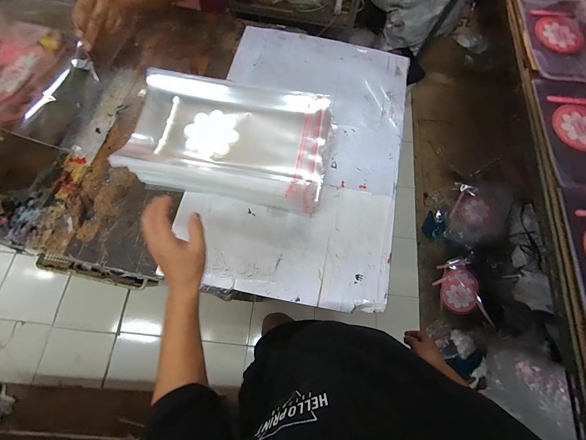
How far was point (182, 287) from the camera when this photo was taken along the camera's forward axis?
38.1 cm

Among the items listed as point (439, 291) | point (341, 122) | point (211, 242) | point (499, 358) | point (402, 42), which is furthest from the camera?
point (402, 42)

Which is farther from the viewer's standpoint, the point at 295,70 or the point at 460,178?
the point at 460,178

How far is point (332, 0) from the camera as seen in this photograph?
4.376 ft

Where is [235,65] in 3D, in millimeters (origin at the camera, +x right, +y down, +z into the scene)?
(-154, -415, 716)

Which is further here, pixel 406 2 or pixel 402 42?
pixel 402 42

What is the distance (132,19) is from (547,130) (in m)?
1.271

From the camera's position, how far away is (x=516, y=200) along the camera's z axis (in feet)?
4.364

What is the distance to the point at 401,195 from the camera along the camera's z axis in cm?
145.3

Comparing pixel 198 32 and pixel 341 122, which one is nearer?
pixel 341 122

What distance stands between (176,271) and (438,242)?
1.396 m

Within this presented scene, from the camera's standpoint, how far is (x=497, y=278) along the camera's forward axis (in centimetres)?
129.6

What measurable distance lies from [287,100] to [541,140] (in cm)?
79.9

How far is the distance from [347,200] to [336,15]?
48.89 inches

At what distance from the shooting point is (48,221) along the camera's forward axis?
561 millimetres

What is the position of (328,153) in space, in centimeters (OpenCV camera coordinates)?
(8.1, -15.3, 61.4)

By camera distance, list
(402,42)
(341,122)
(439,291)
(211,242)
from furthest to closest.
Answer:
(402,42)
(439,291)
(341,122)
(211,242)

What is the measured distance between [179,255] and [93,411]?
1200 mm

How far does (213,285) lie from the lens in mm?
527

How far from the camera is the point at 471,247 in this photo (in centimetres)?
136.3

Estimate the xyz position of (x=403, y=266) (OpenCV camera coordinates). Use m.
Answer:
(0.574, 0.241, 1.376)

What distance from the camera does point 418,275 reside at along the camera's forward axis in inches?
54.14

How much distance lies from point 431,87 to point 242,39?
1.407 m
